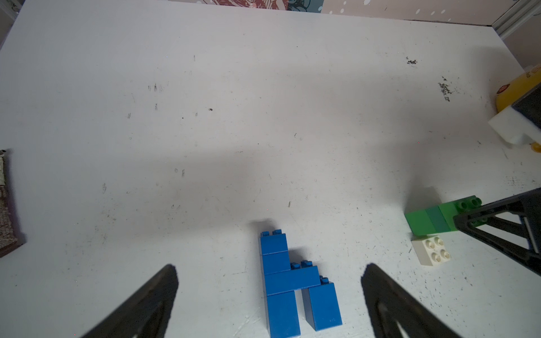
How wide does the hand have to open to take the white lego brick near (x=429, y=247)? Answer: 3.7 centimeters.
